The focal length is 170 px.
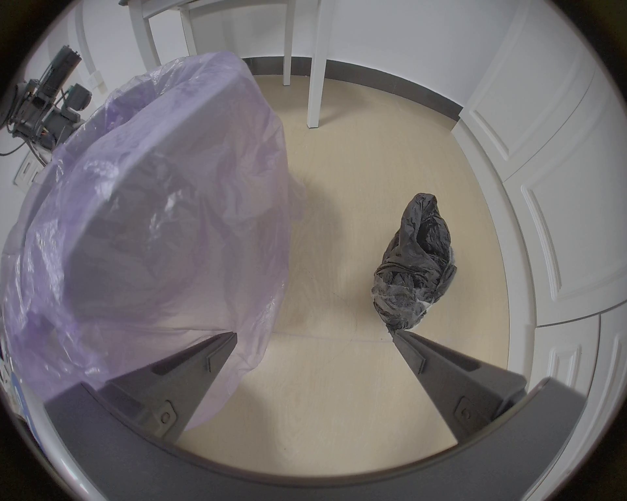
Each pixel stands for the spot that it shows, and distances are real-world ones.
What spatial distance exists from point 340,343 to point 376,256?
157 millimetres

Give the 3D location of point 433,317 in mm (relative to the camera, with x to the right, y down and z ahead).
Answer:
(219, 121, 255)

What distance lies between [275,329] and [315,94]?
1.626 feet

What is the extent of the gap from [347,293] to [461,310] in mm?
252

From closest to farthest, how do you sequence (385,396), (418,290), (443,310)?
1. (418,290)
2. (385,396)
3. (443,310)

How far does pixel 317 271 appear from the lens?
26.9 centimetres

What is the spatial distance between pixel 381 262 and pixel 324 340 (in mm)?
160

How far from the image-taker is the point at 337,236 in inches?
11.54

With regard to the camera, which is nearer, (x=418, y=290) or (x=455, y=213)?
(x=418, y=290)

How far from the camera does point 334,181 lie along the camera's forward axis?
335 millimetres

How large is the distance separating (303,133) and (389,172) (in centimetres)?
23.8

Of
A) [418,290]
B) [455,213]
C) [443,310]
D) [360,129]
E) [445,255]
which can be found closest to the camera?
[445,255]

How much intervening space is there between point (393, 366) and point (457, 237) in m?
0.32

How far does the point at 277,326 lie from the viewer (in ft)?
0.78

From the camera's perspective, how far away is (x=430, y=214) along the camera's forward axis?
5.19 inches

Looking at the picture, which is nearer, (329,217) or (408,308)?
(408,308)

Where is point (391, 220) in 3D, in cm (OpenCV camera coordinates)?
(15.4, -5.9, 31.5)

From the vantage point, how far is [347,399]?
0.20 meters

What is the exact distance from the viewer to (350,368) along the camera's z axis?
221 mm

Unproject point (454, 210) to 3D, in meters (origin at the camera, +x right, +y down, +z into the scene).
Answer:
(0.361, -0.103, 0.349)

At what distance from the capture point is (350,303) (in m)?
0.26

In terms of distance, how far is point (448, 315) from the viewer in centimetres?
25.8

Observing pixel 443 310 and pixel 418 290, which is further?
pixel 443 310
